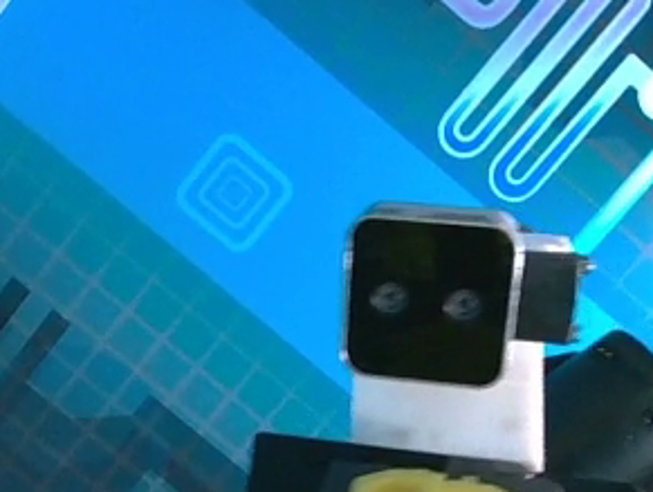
Which is nearest the camera out of the spot at (382, 331) and the spot at (281, 135)?
The spot at (382, 331).
What's the distance to the spot at (384, 21) from the camera position?
71.0 centimetres.
So how far away from us is the spot at (622, 210) in this picture?
70.9 centimetres.
How far off is the spot at (46, 106) from whoever took this picture?
72.8 centimetres.
What depth would a depth sensor at the camera report for the spot at (61, 263)?
73.6 centimetres.
distance from the spot at (281, 135) to the spot at (61, 263)?
21.3 centimetres.
Is the gap between the camera and the spot at (126, 306) smaller than 99 centimetres?
Yes.
